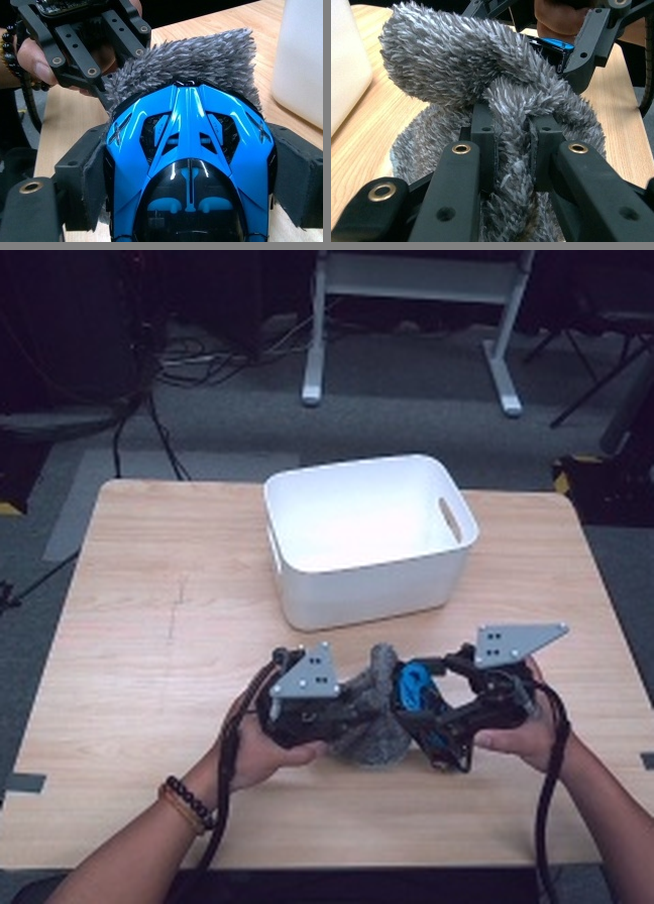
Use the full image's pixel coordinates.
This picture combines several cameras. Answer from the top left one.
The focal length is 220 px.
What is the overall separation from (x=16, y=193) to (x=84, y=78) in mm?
90

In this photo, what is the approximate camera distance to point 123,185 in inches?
2.89

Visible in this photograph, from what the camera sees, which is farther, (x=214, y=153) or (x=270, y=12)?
(x=270, y=12)

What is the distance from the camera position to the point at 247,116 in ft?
0.246

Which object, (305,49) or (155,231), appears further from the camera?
(305,49)

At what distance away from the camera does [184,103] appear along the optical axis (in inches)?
2.92

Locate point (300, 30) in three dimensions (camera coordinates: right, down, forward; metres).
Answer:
(0.126, -0.082, 0.194)

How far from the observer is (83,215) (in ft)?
0.218

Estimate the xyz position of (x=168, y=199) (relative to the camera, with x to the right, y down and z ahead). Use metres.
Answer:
(0.002, 0.025, 0.070)

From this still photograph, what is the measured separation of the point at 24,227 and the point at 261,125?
74 millimetres

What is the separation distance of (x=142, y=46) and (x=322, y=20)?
151 mm

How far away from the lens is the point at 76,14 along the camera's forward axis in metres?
0.150

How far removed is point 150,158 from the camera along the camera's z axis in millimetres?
73

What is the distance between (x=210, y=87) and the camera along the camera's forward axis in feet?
0.252

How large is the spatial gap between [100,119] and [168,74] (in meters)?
0.233

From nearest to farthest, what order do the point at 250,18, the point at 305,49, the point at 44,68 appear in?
1. the point at 44,68
2. the point at 305,49
3. the point at 250,18

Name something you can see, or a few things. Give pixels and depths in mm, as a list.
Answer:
- glossy blue toy car [188,151]: 71 mm

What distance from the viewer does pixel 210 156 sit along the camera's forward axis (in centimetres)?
7.0
